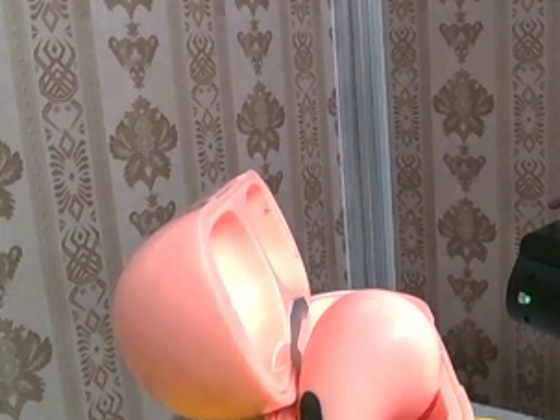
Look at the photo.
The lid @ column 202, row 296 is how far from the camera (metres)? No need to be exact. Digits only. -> 0.06
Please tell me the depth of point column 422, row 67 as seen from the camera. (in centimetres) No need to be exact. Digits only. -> 75
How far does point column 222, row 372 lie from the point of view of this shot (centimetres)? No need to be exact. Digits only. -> 7
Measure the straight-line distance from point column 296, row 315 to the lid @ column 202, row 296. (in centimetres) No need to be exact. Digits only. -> 3
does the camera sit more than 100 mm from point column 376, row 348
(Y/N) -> N
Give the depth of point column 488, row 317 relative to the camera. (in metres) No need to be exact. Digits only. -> 0.76
